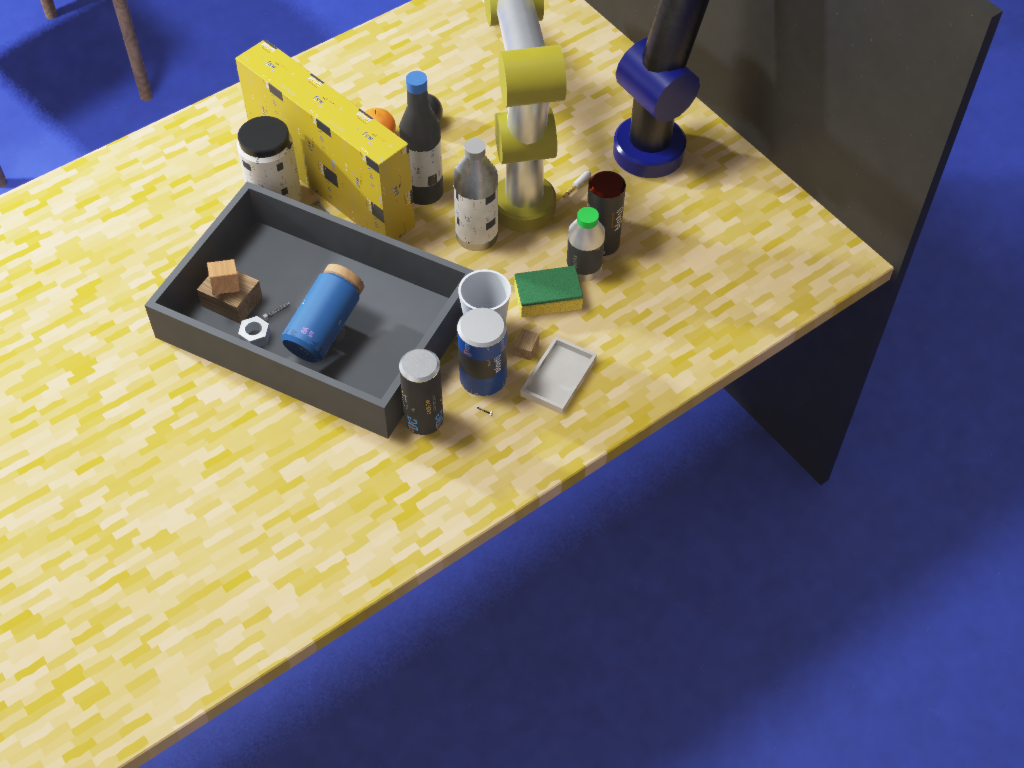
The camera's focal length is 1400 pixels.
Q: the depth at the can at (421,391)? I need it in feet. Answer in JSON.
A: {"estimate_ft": 5.9}
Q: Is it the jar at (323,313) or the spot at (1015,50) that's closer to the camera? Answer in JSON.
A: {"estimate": "jar at (323,313)"}
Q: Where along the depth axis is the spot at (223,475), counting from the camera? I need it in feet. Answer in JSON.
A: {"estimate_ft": 6.1}
